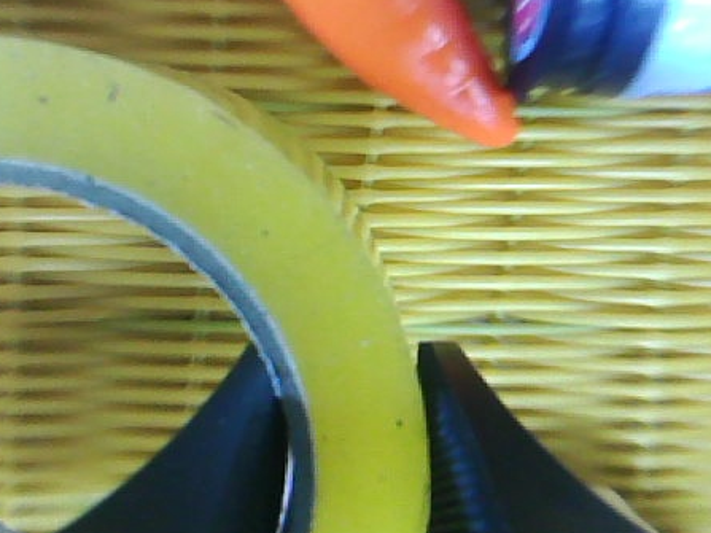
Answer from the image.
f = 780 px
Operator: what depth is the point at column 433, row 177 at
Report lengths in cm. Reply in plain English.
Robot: From the viewpoint of this photo, the point at column 433, row 177 is 17.2 cm away.
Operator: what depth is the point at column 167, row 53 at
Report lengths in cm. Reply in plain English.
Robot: From the viewpoint of this photo, the point at column 167, row 53 is 16.4 cm away.
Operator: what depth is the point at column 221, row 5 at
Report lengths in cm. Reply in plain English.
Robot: From the viewpoint of this photo, the point at column 221, row 5 is 16.2 cm away.
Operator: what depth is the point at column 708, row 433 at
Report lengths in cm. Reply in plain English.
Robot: From the viewpoint of this photo, the point at column 708, row 433 is 18.2 cm away.
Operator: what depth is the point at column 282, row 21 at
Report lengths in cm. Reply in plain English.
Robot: From the viewpoint of this photo, the point at column 282, row 21 is 16.3 cm away.
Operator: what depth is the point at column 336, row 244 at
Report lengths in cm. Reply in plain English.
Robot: From the viewpoint of this photo, the point at column 336, row 244 is 8.8 cm away.
